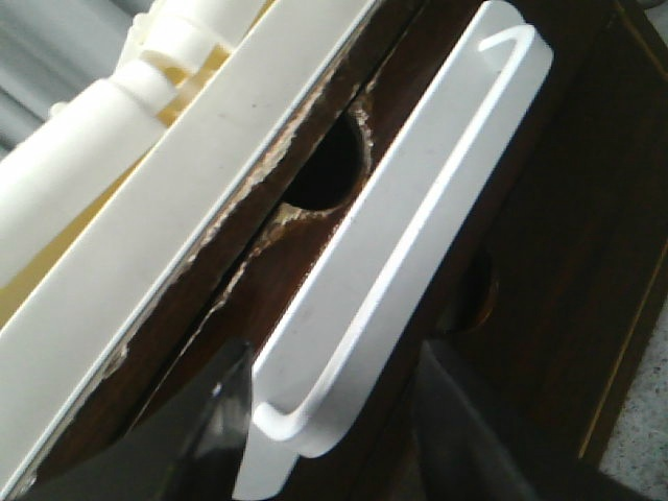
The approach-axis offset between the TCP and the white bar at pixel (397, 240) is 6.5 cm.
To center the white bar at pixel (397, 240) on the tool axis, the gripper moves 2.3 cm to the right and 0.7 cm up.
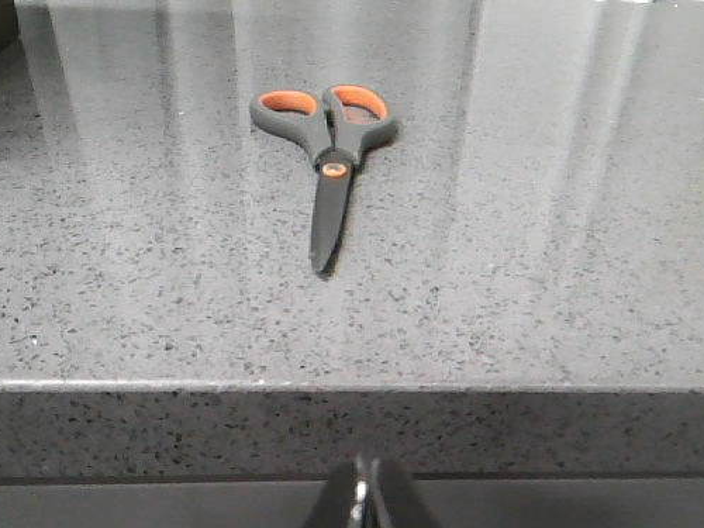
The approach-axis offset between the TCP and the scissors at pixel (323, 141) is 25.7 cm.
To center the scissors at pixel (323, 141) on the tool axis, the gripper moves 1.9 cm to the left and 3.5 cm up.
